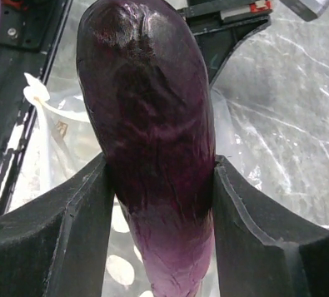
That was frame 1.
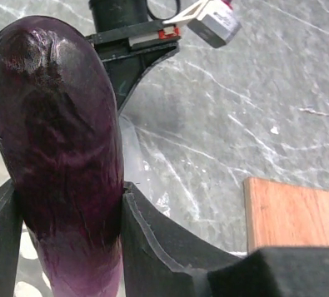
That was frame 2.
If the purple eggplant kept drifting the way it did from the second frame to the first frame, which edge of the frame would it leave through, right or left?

Right

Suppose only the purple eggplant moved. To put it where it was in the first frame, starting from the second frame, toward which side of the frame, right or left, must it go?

Right

